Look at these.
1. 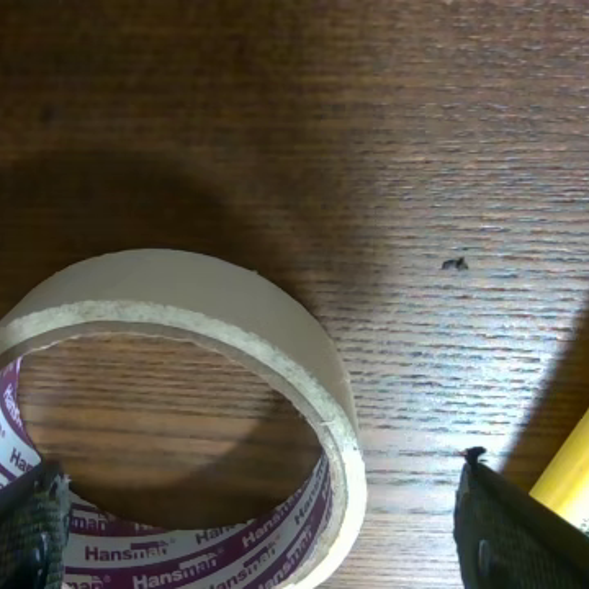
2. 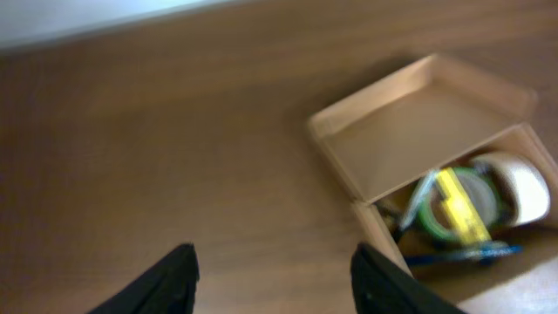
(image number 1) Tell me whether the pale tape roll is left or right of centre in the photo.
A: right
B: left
B
